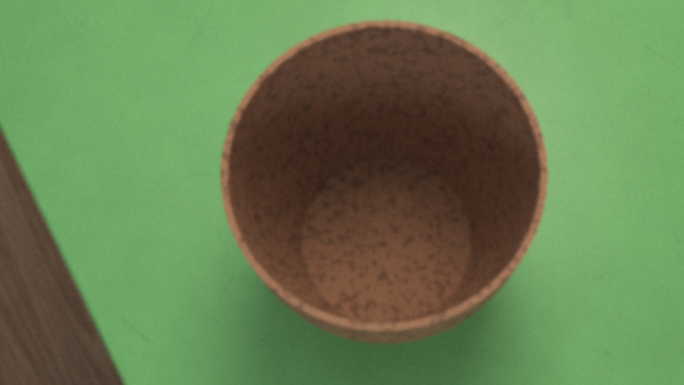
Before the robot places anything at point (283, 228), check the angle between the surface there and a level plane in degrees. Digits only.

72

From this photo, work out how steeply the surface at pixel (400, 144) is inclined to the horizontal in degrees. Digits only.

69

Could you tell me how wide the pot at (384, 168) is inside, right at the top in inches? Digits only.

5.2

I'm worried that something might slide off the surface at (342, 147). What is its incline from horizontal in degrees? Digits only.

71

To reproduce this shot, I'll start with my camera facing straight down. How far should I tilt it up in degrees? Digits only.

19

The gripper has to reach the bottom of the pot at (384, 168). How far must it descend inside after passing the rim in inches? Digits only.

4.5

